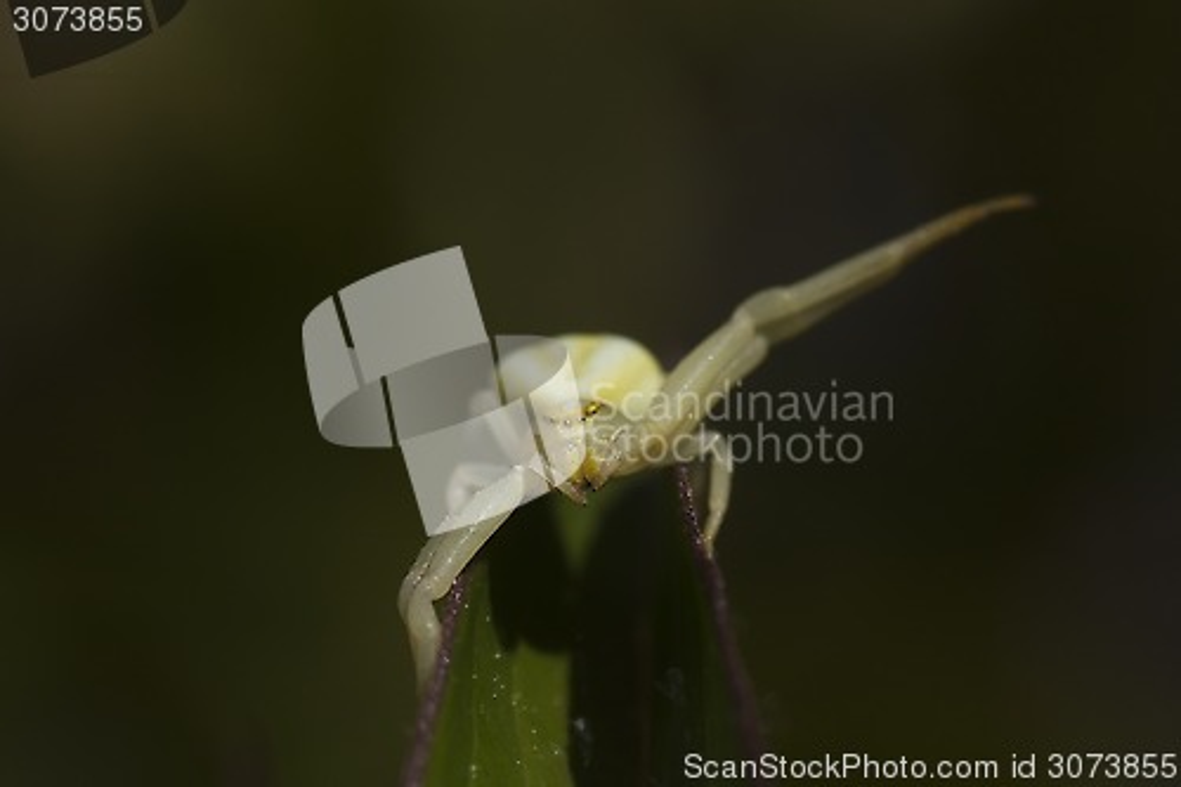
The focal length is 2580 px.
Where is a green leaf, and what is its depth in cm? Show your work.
Pixel: (586, 651)
Opposite edges: (407, 778), (709, 561)
Apparent size = √((709 − 407)² + (778 − 561)²) = 372 px
Physical size ≈ 1.0 cm
Depth = focal length × physical size / apparent size = 2580 × 1.0 / 372 = 6.9 cm
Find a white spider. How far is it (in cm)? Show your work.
Pixel: (650, 424)
Opposite edges: (400, 594), (1023, 197)
Apparent size = √((1023 − 400)² + (594 − 197)²) = 739 px
Physical size ≈ 2.0 cm
Depth = focal length × physical size / apparent size = 2580 × 2.0 / 739 = 7.0 cm
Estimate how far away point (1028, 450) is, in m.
0.095
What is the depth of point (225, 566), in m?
0.090
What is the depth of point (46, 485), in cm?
9.4
